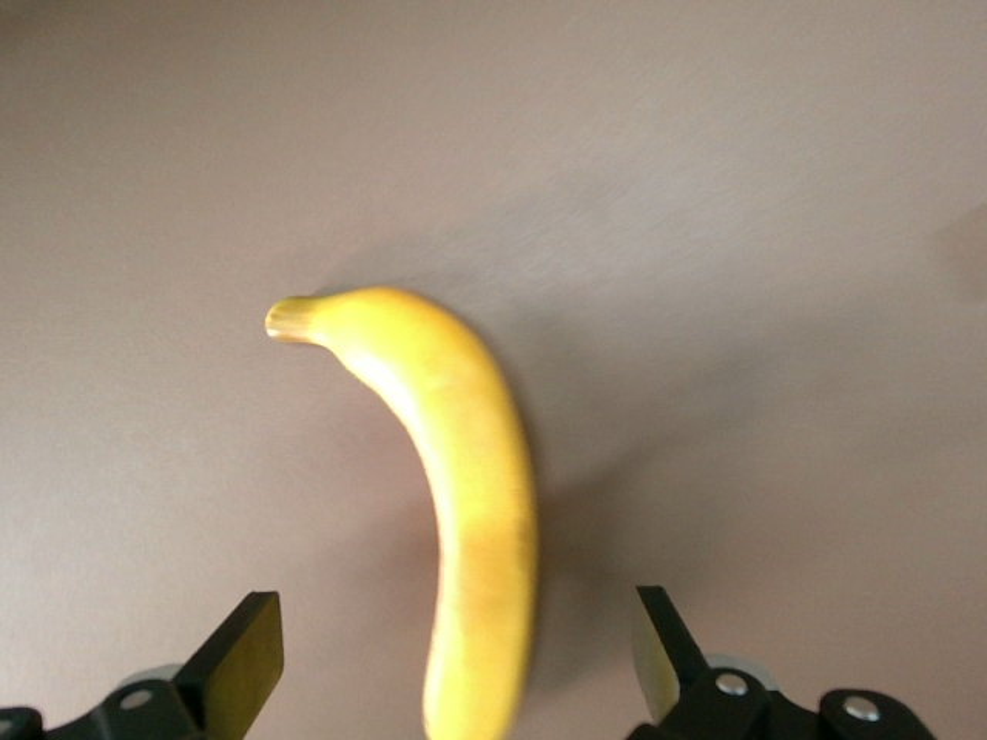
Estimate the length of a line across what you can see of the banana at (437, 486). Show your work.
Physical span ≈ 15.9 cm
Opposite edges: (360, 291), (521, 696)
Apparent span = √((521 - 360)² + (696 - 291)²) = 436 px
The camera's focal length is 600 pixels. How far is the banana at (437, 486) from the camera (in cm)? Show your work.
Distance from the camera = focal length · physical span / apparent span = 600 · 15.9 / 436 = 21.9 cm
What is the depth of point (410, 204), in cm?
23.0
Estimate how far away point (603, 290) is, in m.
0.222
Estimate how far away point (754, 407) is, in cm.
21.8
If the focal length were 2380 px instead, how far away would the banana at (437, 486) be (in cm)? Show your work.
Distance from the camera = focal length · physical span / apparent span = 2380 · 15.9 / 436 = 86.8 cm
